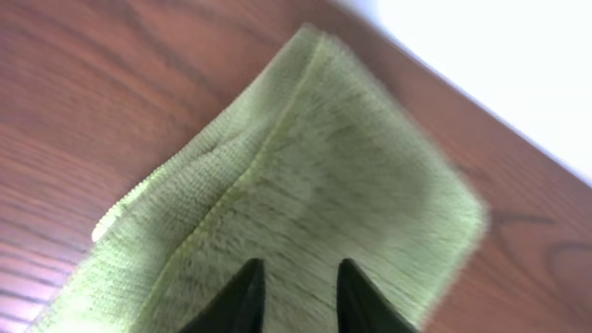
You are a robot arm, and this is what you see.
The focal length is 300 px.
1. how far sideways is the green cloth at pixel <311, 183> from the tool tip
right: 1.1 cm
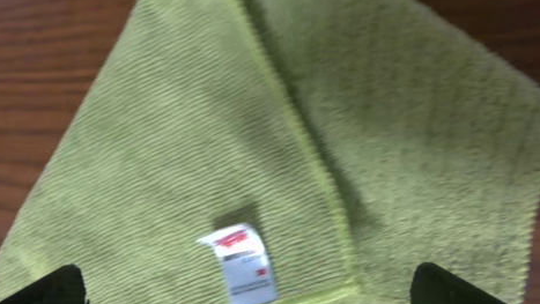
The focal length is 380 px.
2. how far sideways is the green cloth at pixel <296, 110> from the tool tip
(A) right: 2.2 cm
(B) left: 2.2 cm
(A)
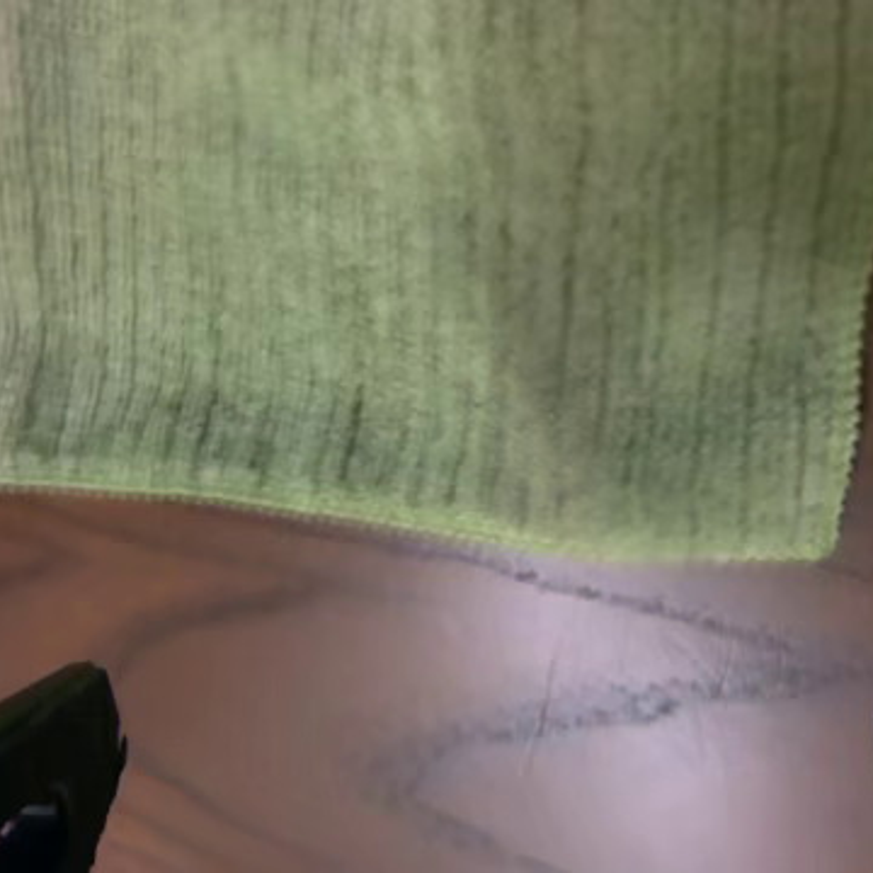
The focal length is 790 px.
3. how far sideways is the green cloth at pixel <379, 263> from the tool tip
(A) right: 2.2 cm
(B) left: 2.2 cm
(B)
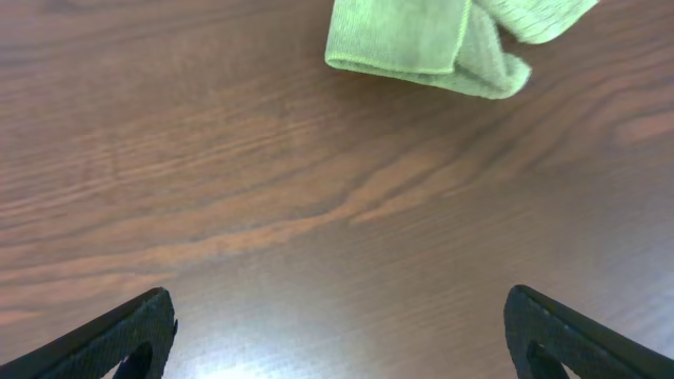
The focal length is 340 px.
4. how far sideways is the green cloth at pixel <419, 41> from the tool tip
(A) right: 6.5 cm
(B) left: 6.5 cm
(A)
